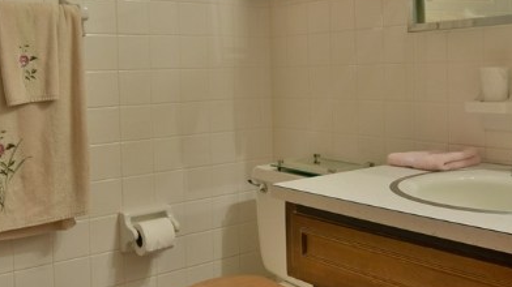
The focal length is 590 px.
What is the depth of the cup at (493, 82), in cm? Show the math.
Edges: (494, 66), (494, 103)
Actual size ~ 8.9 cm
Apparent size = 103 - 66 = 37 px
Distance from the camera = focal length * actual size / apparent size = 590 * 8.9 / 37 = 141.9 cm
